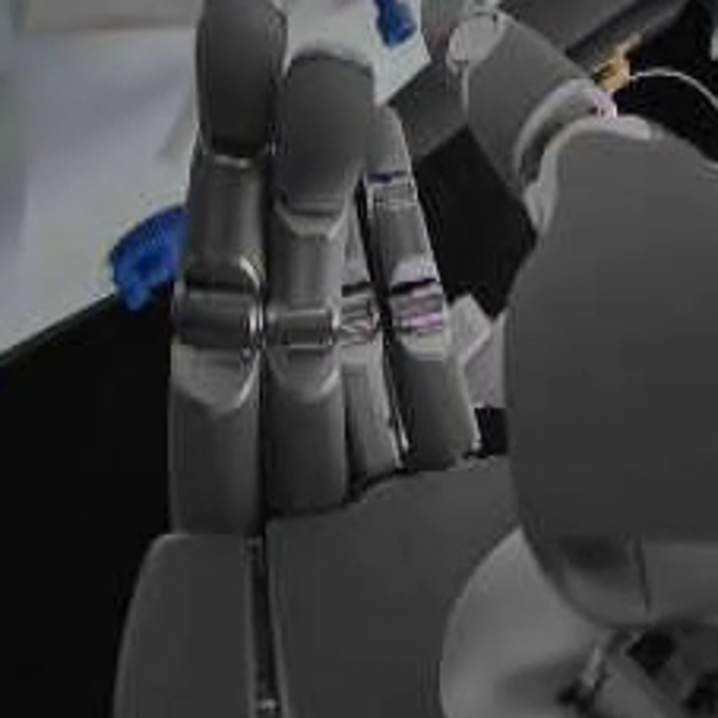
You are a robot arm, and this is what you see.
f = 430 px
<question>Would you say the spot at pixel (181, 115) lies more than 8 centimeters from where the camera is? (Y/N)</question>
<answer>Y</answer>
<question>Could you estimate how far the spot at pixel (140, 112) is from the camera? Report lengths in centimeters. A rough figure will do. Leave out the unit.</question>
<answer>13</answer>
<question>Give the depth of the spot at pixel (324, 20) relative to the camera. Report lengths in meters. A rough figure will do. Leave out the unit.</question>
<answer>0.14</answer>
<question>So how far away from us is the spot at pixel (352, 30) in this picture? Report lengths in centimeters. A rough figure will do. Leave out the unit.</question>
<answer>16</answer>
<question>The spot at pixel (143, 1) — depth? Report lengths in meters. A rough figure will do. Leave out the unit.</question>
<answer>0.08</answer>
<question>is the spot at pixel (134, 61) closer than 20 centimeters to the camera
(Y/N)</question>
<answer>Y</answer>
